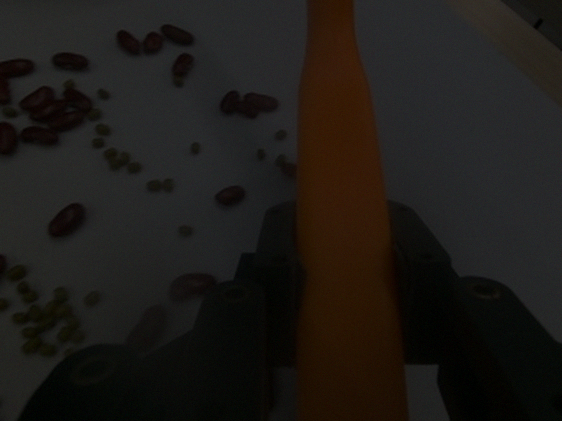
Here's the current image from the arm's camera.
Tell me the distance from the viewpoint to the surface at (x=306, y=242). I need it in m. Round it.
About 0.09 m

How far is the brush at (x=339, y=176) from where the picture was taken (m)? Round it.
About 0.09 m

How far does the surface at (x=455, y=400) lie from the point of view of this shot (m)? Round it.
About 0.07 m

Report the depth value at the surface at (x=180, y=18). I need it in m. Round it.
About 0.21 m

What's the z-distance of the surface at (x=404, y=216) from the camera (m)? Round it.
About 0.10 m

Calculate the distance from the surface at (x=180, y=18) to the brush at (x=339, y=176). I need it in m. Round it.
About 0.17 m

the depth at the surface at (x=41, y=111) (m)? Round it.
About 0.16 m

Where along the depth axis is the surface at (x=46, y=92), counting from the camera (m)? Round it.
About 0.17 m

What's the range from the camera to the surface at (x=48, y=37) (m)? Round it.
About 0.19 m

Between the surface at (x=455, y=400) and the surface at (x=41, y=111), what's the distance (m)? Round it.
About 0.18 m

